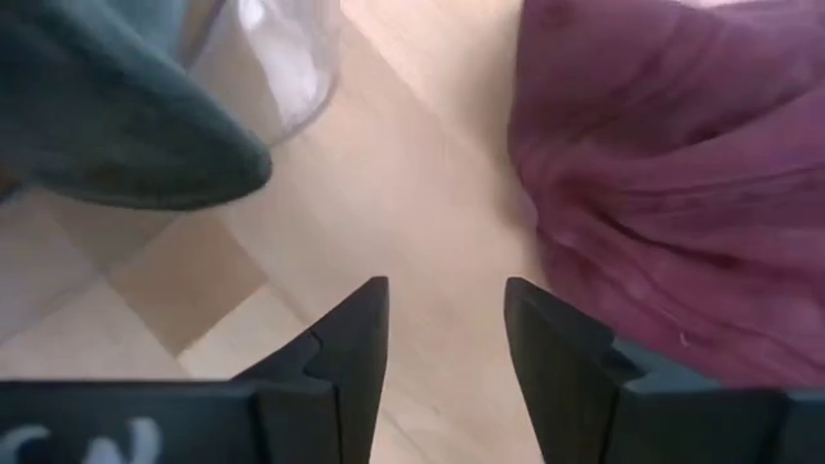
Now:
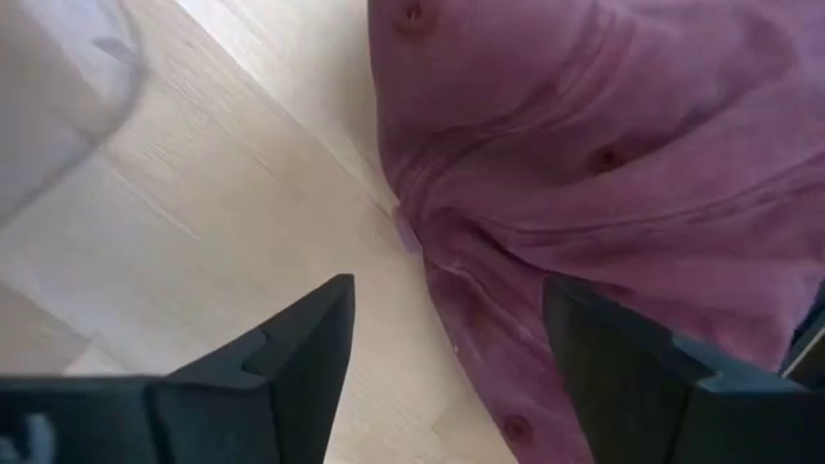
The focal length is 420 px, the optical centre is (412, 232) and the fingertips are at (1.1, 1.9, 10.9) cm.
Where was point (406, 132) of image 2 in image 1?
[535, 115]
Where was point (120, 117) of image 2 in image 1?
[318, 111]
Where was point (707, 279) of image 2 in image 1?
[815, 248]
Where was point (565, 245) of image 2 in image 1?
[669, 214]
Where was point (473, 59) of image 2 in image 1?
[598, 43]
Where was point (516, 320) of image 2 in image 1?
[625, 279]
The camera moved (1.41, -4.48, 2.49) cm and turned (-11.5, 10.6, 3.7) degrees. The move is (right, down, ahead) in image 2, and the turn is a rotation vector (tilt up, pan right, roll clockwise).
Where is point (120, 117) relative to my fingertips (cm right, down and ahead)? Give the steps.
Match in image 1: (318, 111)
Lens distortion: small
Without the rotation = (318, 111) rotated by (11.5, -10.6, -3.7) degrees = (207, 11)
Shift in y = 11 - 117 = -106 px
Pixels from centre = 11 - 232 = -221 px
Depth = (focal length * move down - pixels from centre * move ahead) / shift = (420 * (-4.48) - (-221) * 2.49) / (-106) = (-1881.6 - (-550.29)) / (-106) = -1331.31 / (-106) = 12.6 cm
Right of the camera = (x - centre x) * depth / focal length = (120 - 412) * 12.6 / 420 = -8.8 cm
Down from the camera = (y - centre y) * depth / focal length = (117 - 232) * 12.6 / 420 = -3.5 cm
Offset = (right, down, depth) - fingertips = (-8.8, -3.5, 12.6) - (1.1, 1.9, 10.9) = (-9.9, -5.4, 1.7) cm
If I closed now, would that point be between the fingertips? no
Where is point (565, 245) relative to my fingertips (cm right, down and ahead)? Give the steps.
Match in image 1: (669, 214)
Lens distortion: small
Without the rotation = (669, 214) rotated by (11.5, -10.6, -3.7) degrees = (574, 120)
Shift in y = 120 - 245 = -125 px
Pixels from centre = 120 - 232 = -112 px
Depth = (focal length * move down - pixels from centre * move ahead) / shift = (420 * (-4.48) - (-112) * 2.49) / (-125) = (-1881.6 - (-278.88)) / (-125) = -1602.72 / (-125) = 12.8 cm
Right of the camera = (x - centre x) * depth / focal length = (565 - 412) * 12.8 / 420 = 4.7 cm
Down from the camera = (y - centre y) * depth / focal length = (245 - 232) * 12.8 / 420 = 0.4 cm
Offset = (right, down, depth) - fingertips = (4.7, 0.4, 12.8) - (1.1, 1.9, 10.9) = (3.6, -1.5, 1.9) cm
If I closed now, would that point be between the fingertips? no
